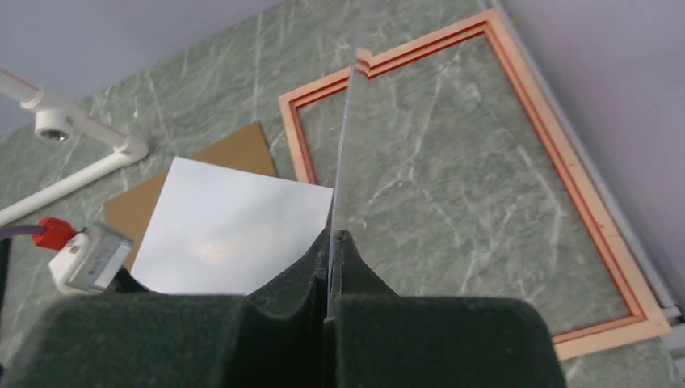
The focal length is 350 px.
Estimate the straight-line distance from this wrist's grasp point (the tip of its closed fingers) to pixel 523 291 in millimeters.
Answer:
341

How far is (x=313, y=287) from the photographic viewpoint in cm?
8.3

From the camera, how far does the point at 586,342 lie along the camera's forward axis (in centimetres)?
36.5

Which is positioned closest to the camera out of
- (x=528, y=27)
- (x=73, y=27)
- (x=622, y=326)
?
(x=622, y=326)

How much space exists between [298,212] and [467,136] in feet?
0.832

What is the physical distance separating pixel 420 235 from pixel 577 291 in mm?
184

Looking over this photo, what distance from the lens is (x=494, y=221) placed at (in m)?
0.431

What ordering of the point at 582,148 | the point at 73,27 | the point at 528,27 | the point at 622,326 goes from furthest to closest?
the point at 73,27 > the point at 528,27 > the point at 582,148 > the point at 622,326

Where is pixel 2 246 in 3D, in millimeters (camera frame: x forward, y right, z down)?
(619, -617, 97)

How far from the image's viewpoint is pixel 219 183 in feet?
1.784

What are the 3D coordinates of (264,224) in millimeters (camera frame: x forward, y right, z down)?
(508, -122, 46)

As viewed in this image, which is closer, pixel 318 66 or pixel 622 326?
pixel 622 326

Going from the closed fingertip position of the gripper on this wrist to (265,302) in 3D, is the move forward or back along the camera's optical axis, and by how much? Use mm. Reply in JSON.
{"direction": "back", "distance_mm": 76}

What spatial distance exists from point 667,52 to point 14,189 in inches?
38.87

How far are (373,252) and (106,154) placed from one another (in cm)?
51.8

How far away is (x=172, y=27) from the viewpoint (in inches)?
23.65

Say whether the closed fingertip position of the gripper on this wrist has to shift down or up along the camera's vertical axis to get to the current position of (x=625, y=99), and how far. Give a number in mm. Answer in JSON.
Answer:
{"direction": "up", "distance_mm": 116}

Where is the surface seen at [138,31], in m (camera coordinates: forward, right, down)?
(0.589, -0.357, -0.272)

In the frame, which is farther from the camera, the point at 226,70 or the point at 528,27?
the point at 226,70

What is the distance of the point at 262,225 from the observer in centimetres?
50.8

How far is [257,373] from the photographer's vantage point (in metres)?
0.041

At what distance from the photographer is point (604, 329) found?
1.215ft

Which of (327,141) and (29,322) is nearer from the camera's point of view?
(327,141)

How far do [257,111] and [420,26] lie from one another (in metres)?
0.286

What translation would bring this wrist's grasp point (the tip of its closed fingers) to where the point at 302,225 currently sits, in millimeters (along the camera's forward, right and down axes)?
(344, -59, 27)

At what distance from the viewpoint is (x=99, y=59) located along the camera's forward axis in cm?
61.7

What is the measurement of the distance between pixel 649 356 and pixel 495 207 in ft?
0.695
